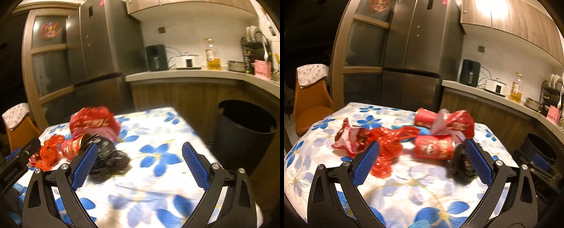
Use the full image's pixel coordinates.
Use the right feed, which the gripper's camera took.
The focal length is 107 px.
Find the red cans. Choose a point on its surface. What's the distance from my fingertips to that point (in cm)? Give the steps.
Where the fingertips would meet: at (422, 139), depth ≈ 13.1 cm
Red cans: at (434, 147), depth ≈ 21.2 cm
Ahead = object depth - fingertip depth = 21.2 - 13.1 = 8.1 cm
Right of the fingertips ≈ 2.4 cm
Down from the fingertips ≈ 4.0 cm
Distance = √(ahead² + right² + down²) = √(8.1² + 2.4² + 4.0²) = 9.3 cm
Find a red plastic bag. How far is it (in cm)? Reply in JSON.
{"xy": [387, 147], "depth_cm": 18.5}
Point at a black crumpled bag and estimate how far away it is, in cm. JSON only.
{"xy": [462, 163], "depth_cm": 17.8}
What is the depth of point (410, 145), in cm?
27.4
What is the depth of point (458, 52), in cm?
112.4
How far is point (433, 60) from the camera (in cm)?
79.8
